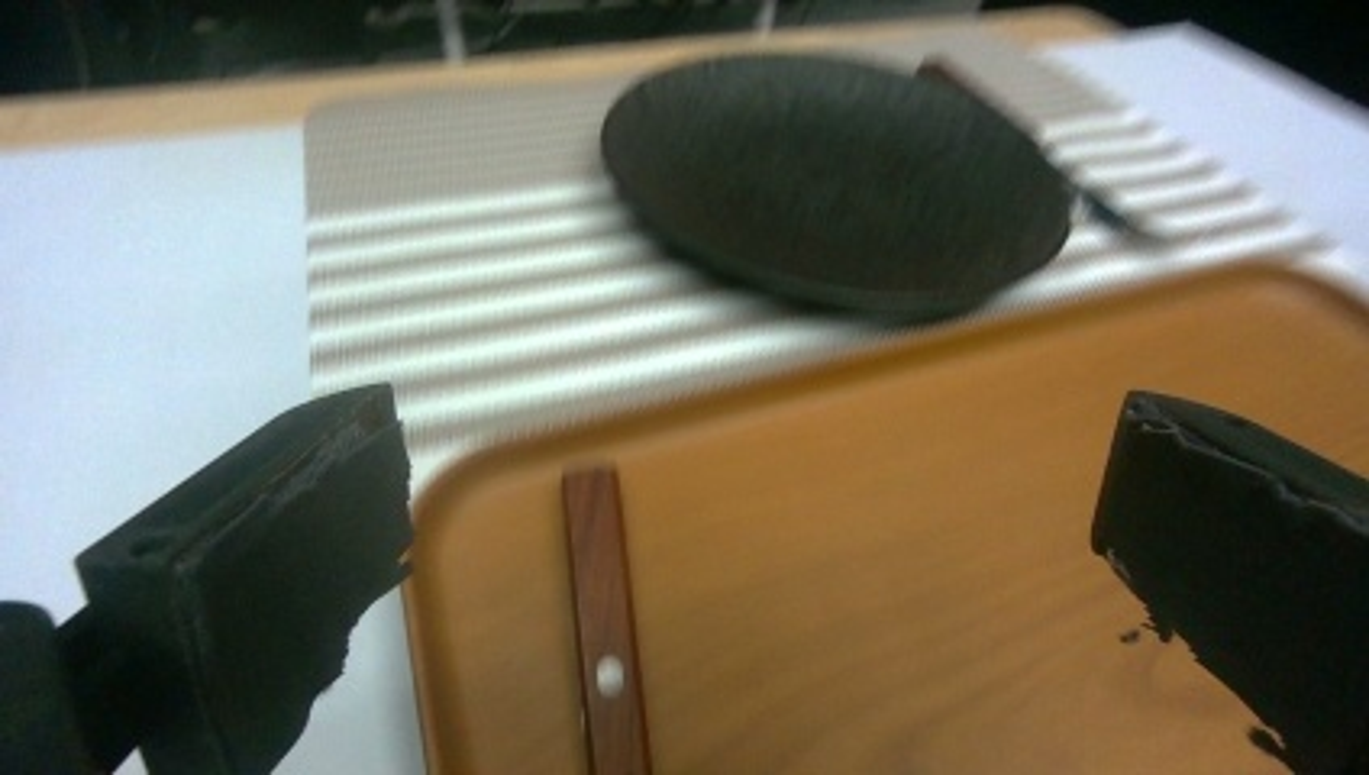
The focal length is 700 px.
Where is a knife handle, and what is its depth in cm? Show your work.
Pixel: (605, 631)
Endpoints: (574, 625), (632, 619)
Size in pixels = √((632 - 574)² + (625 - 619)²) = 58 px
Actual size ≈ 1.4 cm
Depth = focal length × actual size / size in pixels = 700 × 1.4 / 58 = 16.9 cm
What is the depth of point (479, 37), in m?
1.84
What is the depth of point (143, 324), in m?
0.25
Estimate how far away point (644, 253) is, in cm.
29.1
